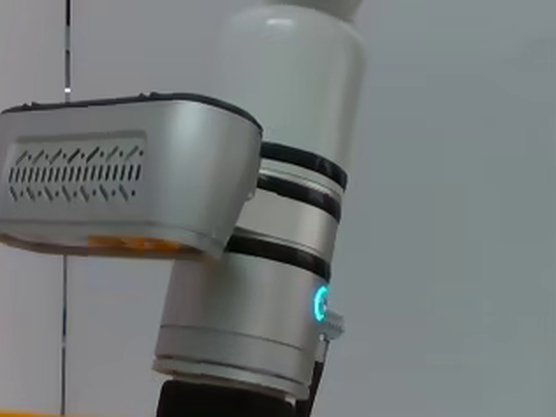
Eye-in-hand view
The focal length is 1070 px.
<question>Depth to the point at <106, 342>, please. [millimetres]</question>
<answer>Looks like 894 millimetres.</answer>
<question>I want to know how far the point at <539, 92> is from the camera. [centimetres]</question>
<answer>81.4 centimetres.</answer>
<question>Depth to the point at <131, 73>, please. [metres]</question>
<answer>Maybe 0.899 metres.</answer>
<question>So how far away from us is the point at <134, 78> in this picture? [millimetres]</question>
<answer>Approximately 898 millimetres.</answer>
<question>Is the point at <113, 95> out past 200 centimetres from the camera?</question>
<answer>No</answer>
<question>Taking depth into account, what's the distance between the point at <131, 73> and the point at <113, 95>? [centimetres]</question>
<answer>Around 2.4 centimetres.</answer>
